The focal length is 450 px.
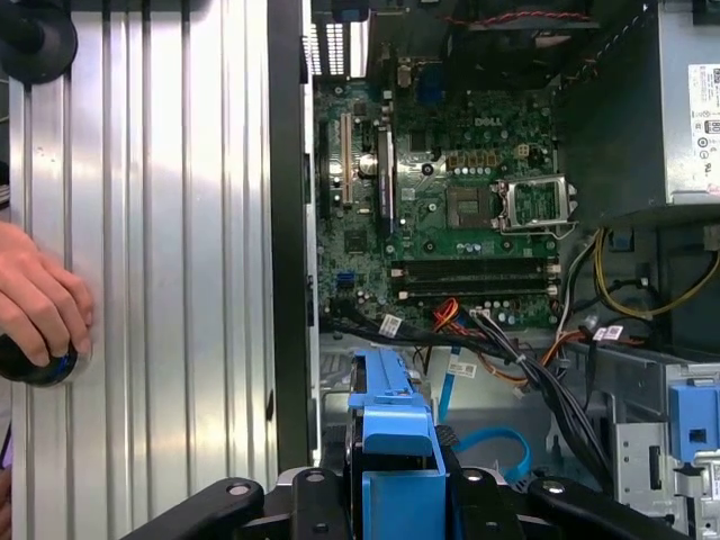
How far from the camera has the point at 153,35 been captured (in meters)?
0.450

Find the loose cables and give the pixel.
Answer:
(513, 339)

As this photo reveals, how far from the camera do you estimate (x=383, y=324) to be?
1.170 ft

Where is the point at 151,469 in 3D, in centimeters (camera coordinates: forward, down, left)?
(44.4, 19.5, 20.7)

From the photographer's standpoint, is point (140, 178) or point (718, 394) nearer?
point (718, 394)

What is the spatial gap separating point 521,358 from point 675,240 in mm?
208

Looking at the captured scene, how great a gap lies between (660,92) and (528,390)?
11.09 inches

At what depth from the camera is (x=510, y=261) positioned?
0.426m

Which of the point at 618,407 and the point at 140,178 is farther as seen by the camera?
the point at 140,178

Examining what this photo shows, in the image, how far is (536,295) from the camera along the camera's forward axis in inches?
17.04

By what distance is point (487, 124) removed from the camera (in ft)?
1.430

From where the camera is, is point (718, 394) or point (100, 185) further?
point (100, 185)

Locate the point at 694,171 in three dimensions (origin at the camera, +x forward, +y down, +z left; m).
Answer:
(0.294, -0.069, -0.225)

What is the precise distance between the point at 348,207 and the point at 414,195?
6.6 centimetres

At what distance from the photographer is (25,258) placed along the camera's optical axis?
0.402m

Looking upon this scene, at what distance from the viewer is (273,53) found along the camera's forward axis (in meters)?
0.274

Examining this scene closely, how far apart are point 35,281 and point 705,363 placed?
0.526 meters

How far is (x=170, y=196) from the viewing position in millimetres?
447
